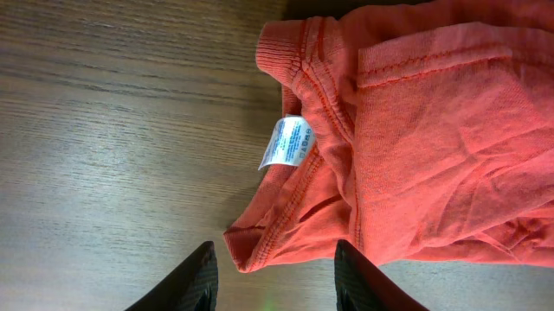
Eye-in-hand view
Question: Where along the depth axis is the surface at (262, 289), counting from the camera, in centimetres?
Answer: around 26.0 centimetres

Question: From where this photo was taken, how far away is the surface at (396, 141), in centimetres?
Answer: around 11.9 centimetres

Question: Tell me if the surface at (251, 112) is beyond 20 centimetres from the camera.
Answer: no

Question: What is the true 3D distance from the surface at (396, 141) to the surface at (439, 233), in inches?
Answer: around 3.1 inches

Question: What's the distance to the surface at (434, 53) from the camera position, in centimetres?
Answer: around 10.0 centimetres

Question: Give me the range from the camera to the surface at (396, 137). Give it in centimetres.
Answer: around 11.8 centimetres

